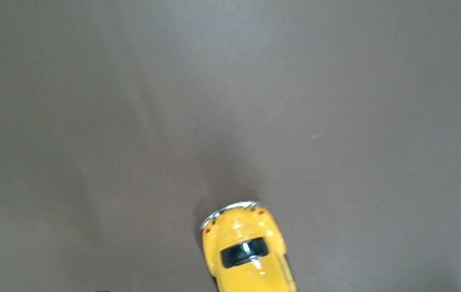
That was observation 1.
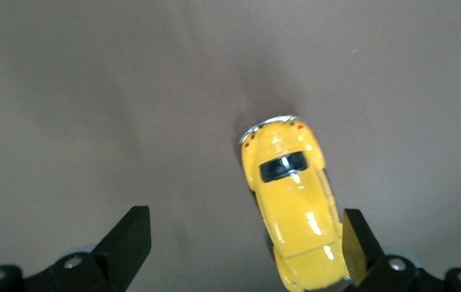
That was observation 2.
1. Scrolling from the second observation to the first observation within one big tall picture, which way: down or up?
up
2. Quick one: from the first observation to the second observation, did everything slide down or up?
up
